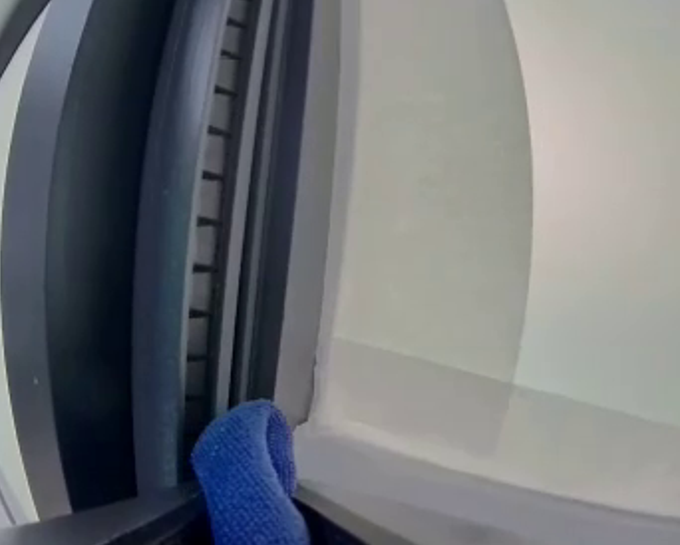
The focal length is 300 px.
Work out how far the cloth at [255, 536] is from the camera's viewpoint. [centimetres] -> 5.1cm
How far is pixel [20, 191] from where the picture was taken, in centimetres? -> 7.5cm
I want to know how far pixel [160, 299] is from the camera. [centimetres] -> 7.8cm
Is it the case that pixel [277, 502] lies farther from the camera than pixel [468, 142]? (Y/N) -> N
